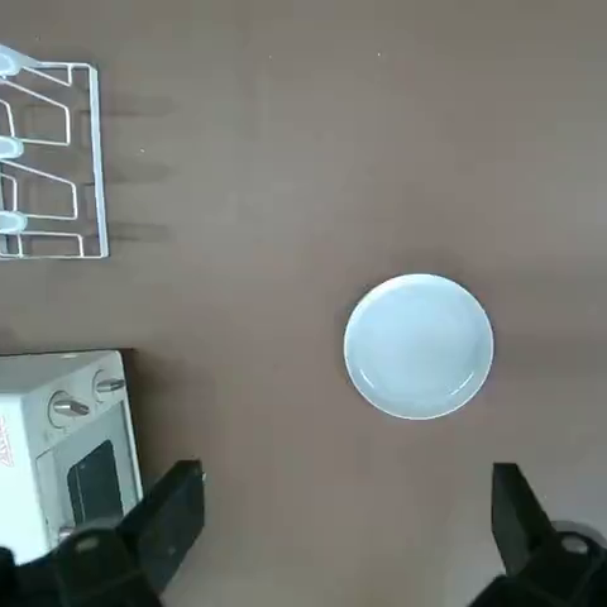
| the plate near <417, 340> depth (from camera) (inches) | 24 |
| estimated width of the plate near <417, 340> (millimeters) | 183 |
